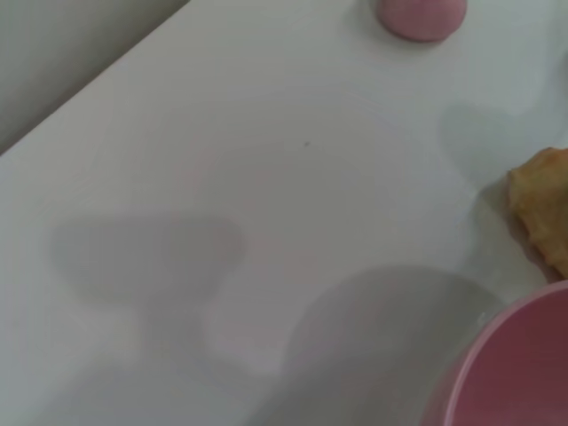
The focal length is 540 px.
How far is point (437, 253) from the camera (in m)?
0.33
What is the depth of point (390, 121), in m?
0.36
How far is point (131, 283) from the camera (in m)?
0.31
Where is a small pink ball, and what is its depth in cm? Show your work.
Position in the image: (420, 19)
Edge pixels: (379, 21), (462, 21)
Span in pixels = 462 - 379 = 83 px
Physical span ≈ 5.6 cm
Depth = focal length × physical span / span in pixels = 540 × 5.6 / 83 = 36.4 cm
